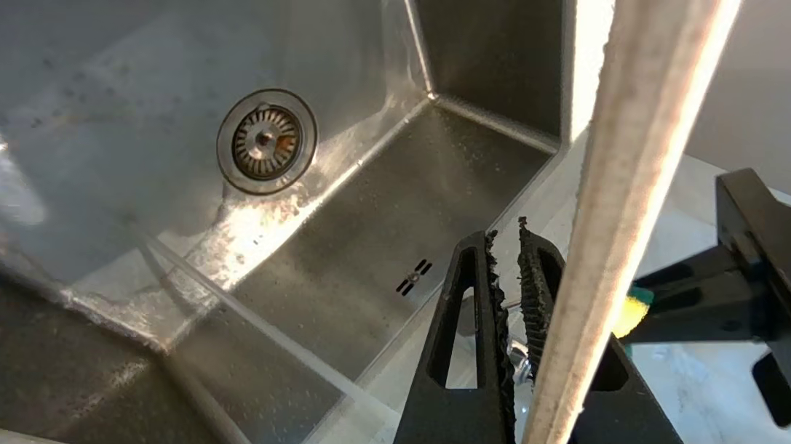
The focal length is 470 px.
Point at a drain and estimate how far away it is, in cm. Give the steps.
Position in the image: (266, 139)
Edges: (266, 89), (266, 193)
Size in the image = 193 - 89 = 104 px
Real size ≈ 11.2 cm
Distance = focal length * real size / size in the image = 470 * 11.2 / 104 = 50.6 cm
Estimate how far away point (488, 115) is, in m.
0.625
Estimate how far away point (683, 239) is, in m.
0.634
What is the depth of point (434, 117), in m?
0.644
